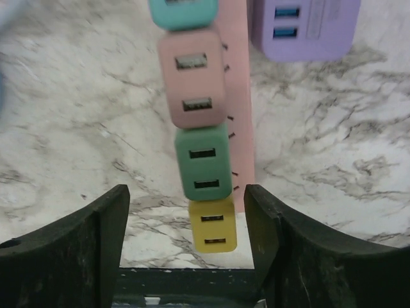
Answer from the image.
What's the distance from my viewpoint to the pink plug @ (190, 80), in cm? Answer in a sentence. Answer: The pink plug @ (190, 80) sits about 11.4 centimeters away.
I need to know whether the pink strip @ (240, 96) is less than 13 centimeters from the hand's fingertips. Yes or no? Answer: yes
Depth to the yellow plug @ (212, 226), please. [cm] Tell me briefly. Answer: 15.6 centimeters from the camera.
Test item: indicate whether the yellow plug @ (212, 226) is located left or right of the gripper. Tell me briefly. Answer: Right, that's it.
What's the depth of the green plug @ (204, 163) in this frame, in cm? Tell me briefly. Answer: 13.4 centimeters, roughly.
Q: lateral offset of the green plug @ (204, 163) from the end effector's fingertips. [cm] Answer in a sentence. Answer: It's 0.8 centimeters right.
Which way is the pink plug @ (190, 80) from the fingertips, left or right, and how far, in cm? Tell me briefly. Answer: Close to 0.3 centimeters right.
